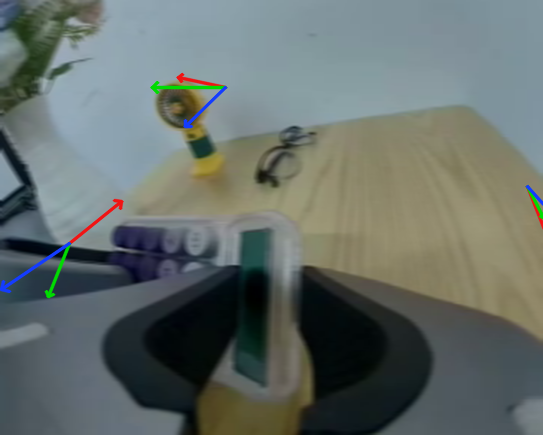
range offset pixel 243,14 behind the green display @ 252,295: 5.1 in.
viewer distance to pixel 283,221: 4.7 in.
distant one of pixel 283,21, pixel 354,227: Pixel 283,21.
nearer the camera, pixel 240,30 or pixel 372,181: Pixel 372,181.
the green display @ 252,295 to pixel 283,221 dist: 1.6 in.
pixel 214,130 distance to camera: 16.3 in.
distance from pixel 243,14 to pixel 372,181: 12.1 in.
